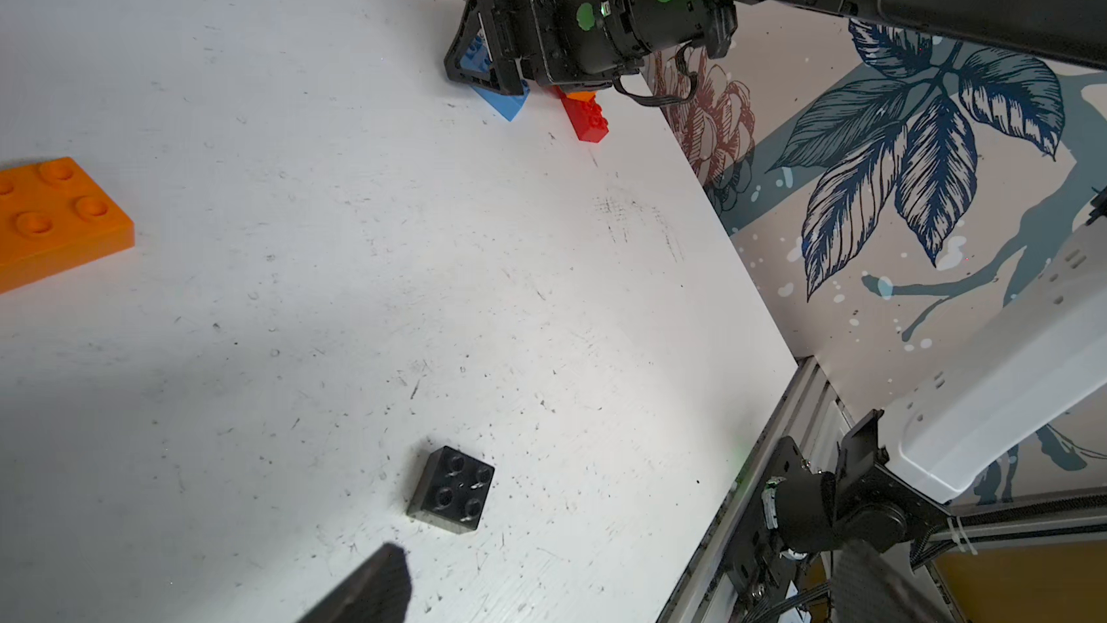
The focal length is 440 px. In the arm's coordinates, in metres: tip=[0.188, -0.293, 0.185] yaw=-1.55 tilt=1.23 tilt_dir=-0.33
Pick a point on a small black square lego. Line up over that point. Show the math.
Small black square lego: at (454, 486)
Where the gripper would land: (357, 607)
Gap right in the picture ≈ 0.025 m
Gap up in the picture ≈ 0.050 m
Picture right, in the arm's axes = (cos(yaw), sin(yaw)) = (cos(-1.55), sin(-1.55)) = (0.021, -1.000)
Picture up, in the arm's axes = (-sin(yaw), cos(yaw)) = (1.000, 0.021)
Move = gap right · picture right + gap up · picture up = 0.025 · (0.021, -1.000) + 0.050 · (1.000, 0.021) = (0.051, -0.024) m
Target = tip + move = (0.188, -0.293) + (0.051, -0.024) = (0.239, -0.317) m
Distance to move = √(0.051² + (-0.024)²) = 0.056 m
Lined up before the move (within 0.02 m)? 0.056 ≥ 0.02, so no
